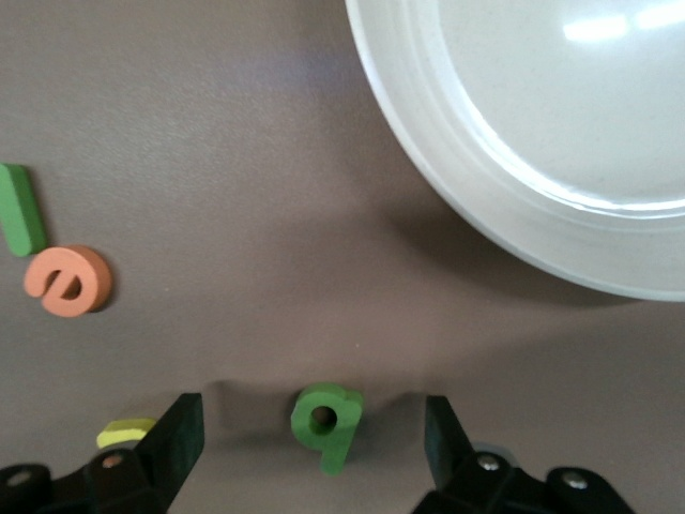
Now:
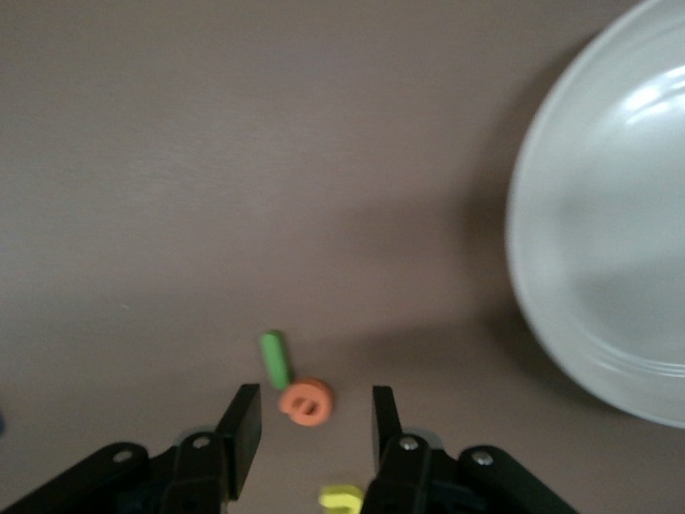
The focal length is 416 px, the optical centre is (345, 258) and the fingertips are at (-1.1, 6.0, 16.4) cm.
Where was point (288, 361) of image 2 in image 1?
[38, 215]
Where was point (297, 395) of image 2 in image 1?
[50, 268]
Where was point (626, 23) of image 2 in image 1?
out of view
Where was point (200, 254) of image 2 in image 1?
out of view
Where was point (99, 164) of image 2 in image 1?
out of view
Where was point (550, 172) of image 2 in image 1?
out of view
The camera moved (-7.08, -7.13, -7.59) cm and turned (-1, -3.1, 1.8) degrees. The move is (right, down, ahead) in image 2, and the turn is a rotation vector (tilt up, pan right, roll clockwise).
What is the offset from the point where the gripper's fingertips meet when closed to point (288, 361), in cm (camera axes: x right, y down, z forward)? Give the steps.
In image 1: (38, 215)
Lens distortion: small
Without the rotation = (38, 215) rotated by (1, 3.1, -1.8) degrees = (70, 218)
Disparity in x = 70 - 288 = -218 px
Pixels from centre = 70 - 345 = -275 px
Depth = (focal length × move right - pixels from centre × move ahead) / disparity = (416 × (-7.08) - (-275) × (-7.59)) / (-218) = (-2945.28 - 2087.25) / (-218) = -5032.53 / (-218) = 23.1 cm
Right of the camera = (x - centre x) × depth / focal length = (288 - 345) × 23.1 / 416 = -3.2 cm
Down from the camera = (y - centre y) × depth / focal length = (361 - 258) × 23.1 / 416 = 5.7 cm
From the fingertips = (right, down, depth) - fingertips = (-3.2, 5.7, 23.1) - (-1.1, 6.0, 16.4) = (-2.1, -0.3, 6.7) cm
Between the fingers? no
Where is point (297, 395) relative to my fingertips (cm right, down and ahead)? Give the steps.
In image 1: (50, 268)
Lens distortion: small
Without the rotation = (50, 268) rotated by (1, 3.1, -1.8) degrees = (83, 269)
Disparity in x = 83 - 297 = -214 px
Pixels from centre = 83 - 345 = -262 px
Depth = (focal length × move right - pixels from centre × move ahead) / disparity = (416 × (-7.08) - (-262) × (-7.59)) / (-214) = (-2945.28 - 1988.58) / (-214) = -4933.86 / (-214) = 23.1 cm
Right of the camera = (x - centre x) × depth / focal length = (297 - 345) × 23.1 / 416 = -2.7 cm
Down from the camera = (y - centre y) × depth / focal length = (395 - 258) × 23.1 / 416 = 7.6 cm
From the fingertips = (right, down, depth) - fingertips = (-2.7, 7.6, 23.1) - (-1.1, 6.0, 16.4) = (-1.6, 1.6, 6.7) cm
Between the fingers? no
